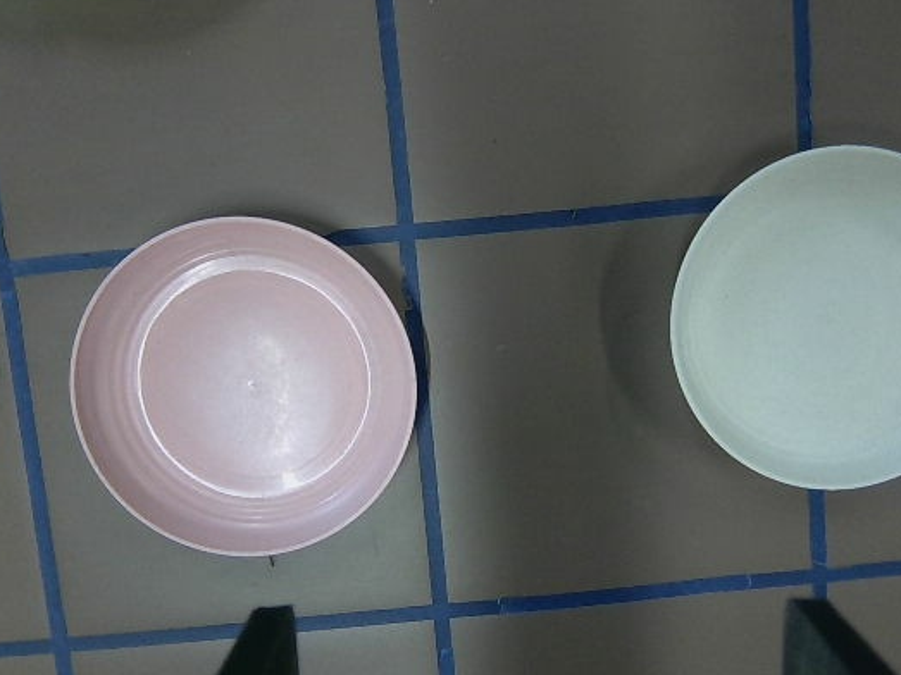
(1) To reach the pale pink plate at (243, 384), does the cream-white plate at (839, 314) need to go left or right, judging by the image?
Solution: left
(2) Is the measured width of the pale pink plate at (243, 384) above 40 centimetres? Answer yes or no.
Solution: no
